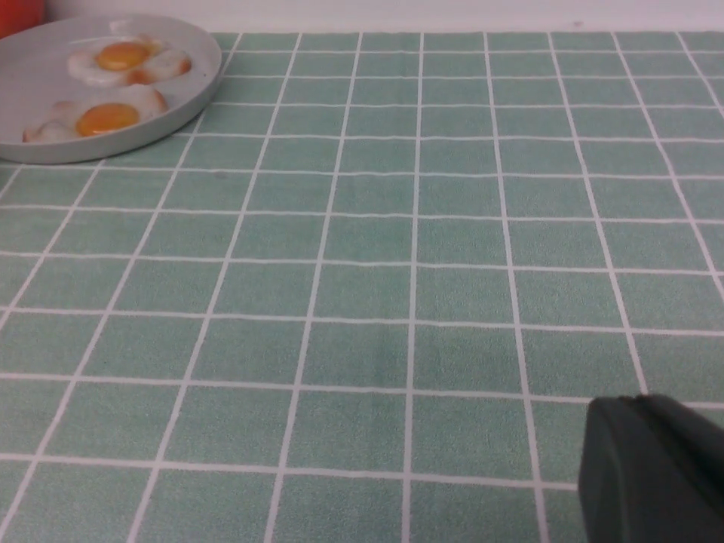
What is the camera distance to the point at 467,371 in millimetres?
291

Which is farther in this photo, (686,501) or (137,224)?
(137,224)

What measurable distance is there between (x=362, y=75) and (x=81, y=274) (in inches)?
9.81

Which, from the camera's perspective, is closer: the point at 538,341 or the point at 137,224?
the point at 538,341

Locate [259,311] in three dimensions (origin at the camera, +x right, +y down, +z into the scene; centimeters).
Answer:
(-4.9, 1.9, 32.3)

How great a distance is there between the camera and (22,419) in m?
0.28

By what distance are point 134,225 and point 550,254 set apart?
0.22 m

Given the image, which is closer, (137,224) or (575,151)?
(137,224)

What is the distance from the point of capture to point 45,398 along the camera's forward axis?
29.0 centimetres

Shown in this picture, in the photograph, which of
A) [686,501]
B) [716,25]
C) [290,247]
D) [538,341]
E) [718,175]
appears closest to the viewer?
[686,501]

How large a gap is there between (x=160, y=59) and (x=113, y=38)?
5.6cm

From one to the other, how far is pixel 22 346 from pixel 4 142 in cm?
15.9

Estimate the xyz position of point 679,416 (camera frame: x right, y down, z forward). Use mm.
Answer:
(46, 21, 99)

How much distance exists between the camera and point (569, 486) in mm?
251

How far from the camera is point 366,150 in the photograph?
16.60 inches

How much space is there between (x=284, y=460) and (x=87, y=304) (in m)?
0.14

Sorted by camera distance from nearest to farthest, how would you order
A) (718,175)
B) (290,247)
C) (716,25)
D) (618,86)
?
(290,247) → (718,175) → (618,86) → (716,25)

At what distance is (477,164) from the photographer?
0.41 meters

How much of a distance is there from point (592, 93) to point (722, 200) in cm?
12.9

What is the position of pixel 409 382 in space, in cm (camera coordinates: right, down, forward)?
(2.0, 4.7, 28.9)

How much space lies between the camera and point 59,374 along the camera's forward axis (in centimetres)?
30.0

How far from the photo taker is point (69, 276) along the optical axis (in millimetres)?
347

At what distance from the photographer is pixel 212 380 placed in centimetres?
29.4
